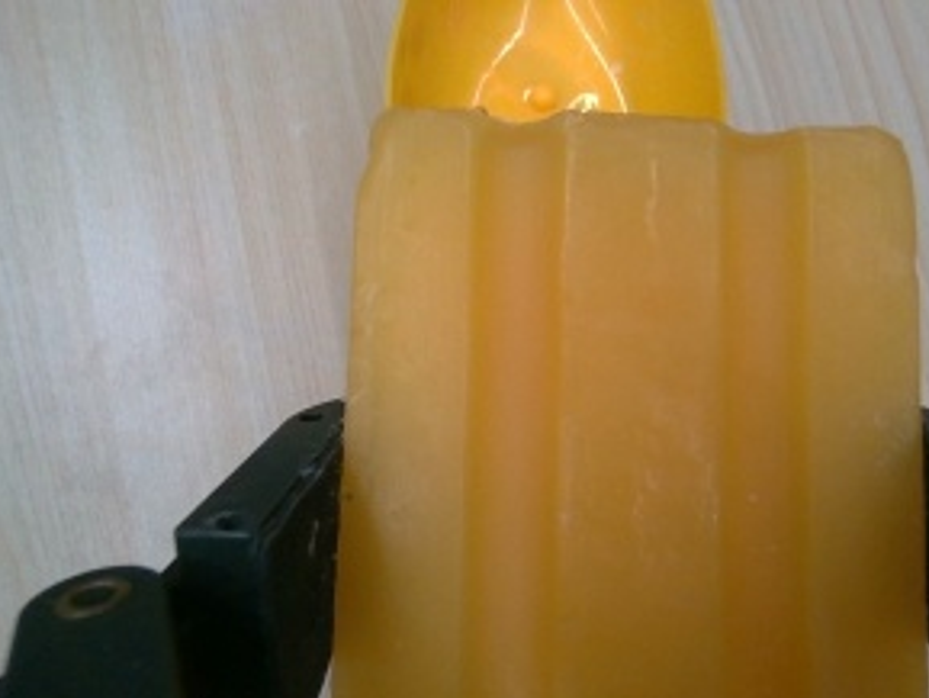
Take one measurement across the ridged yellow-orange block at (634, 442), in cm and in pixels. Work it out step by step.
Physical size ≈ 6.6 cm
Opposite edges: (348, 442), (917, 442)
Apparent size = 917 - 348 = 569 px
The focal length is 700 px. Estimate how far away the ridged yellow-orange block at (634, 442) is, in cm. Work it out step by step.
Depth = focal length × physical size / apparent size = 700 × 6.6 / 569 = 8.1 cm
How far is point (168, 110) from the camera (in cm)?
19.9
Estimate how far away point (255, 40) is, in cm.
20.7
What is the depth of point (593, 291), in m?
0.080
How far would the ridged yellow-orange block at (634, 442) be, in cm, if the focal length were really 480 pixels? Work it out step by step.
Depth = focal length × physical size / apparent size = 480 × 6.6 / 569 = 5.6 cm
